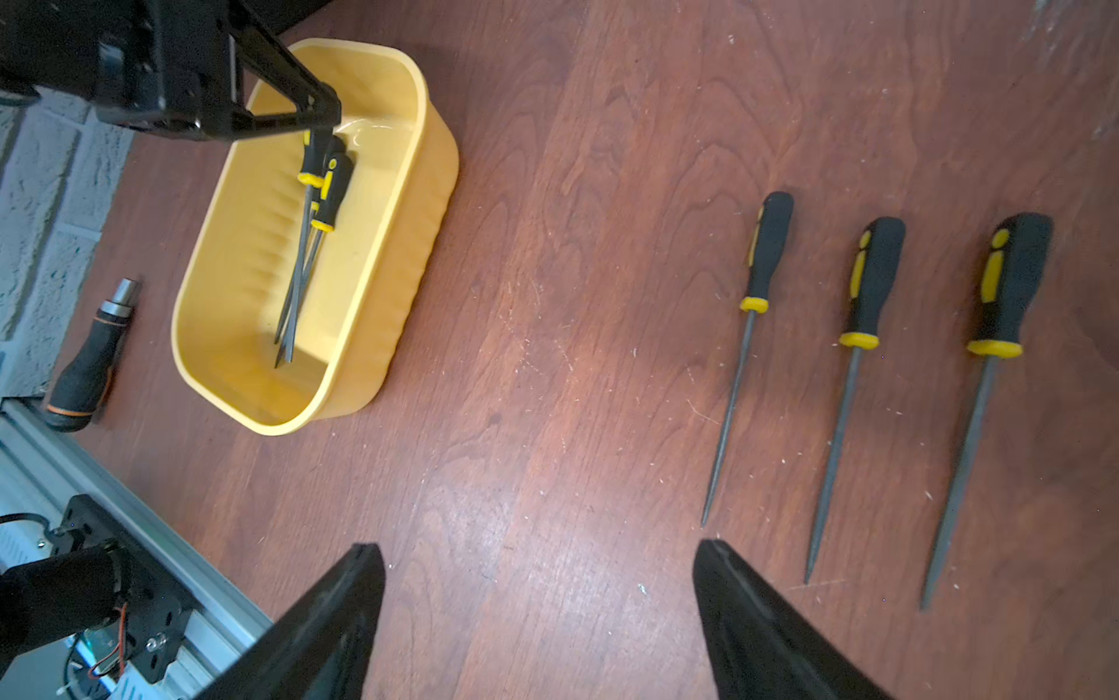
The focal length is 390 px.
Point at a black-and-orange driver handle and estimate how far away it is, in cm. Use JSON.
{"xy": [79, 392], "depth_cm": 39.2}
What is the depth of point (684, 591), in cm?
21.6
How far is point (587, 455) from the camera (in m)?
0.242
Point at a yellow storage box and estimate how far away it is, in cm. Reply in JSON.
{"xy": [375, 251], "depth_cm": 23.4}
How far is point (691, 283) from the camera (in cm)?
23.3
